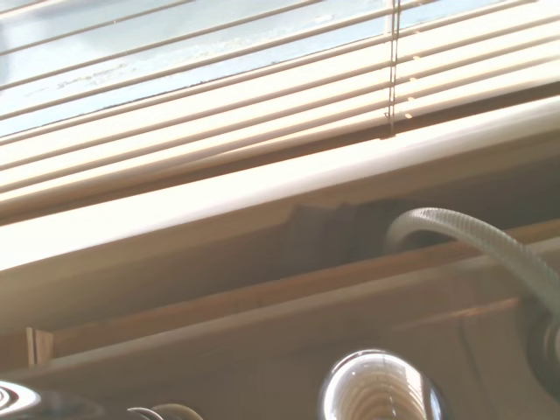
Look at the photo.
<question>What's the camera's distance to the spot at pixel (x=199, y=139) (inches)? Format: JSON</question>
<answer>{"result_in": 13.0}</answer>
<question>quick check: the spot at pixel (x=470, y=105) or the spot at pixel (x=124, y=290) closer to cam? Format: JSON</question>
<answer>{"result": "spot at pixel (x=470, y=105)"}</answer>
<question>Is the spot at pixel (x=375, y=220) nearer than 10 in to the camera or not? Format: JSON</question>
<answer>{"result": false}</answer>
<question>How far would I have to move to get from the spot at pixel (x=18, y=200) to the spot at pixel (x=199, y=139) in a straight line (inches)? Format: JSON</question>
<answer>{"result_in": 5.1}</answer>
